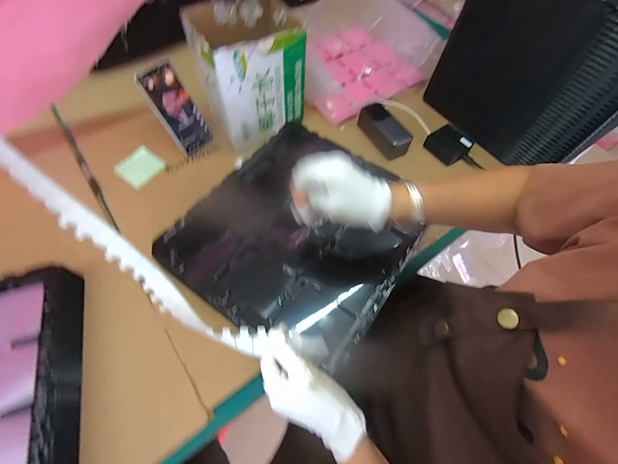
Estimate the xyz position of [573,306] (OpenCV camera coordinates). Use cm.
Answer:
(20.0, 5.7, 22.6)

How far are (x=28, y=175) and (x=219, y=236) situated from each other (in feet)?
0.78

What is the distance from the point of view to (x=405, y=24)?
2.395 ft

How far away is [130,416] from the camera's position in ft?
1.35

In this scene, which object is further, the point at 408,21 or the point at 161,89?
the point at 408,21

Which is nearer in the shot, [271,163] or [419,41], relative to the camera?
[271,163]

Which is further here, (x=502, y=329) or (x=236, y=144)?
(x=236, y=144)

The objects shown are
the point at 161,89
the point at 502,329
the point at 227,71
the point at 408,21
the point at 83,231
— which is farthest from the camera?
the point at 408,21

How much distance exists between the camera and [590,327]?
0.21m

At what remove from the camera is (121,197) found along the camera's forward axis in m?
0.58

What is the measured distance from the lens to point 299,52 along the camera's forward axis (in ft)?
1.81

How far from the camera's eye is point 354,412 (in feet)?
1.04

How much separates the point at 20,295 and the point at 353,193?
1.587ft

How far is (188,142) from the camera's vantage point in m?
0.62

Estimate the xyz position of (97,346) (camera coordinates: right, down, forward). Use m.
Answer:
(-0.316, 0.172, 0.447)

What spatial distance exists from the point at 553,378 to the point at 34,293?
608 mm

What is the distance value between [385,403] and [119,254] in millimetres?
420

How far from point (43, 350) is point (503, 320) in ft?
1.75

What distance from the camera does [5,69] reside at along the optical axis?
1.494ft

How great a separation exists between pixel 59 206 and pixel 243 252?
236 millimetres

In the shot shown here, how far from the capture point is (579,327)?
21.9 centimetres

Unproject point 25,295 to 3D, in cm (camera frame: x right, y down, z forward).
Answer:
(-40.0, 8.9, 42.2)

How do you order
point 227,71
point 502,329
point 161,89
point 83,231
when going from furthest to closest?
point 161,89 > point 227,71 > point 83,231 > point 502,329
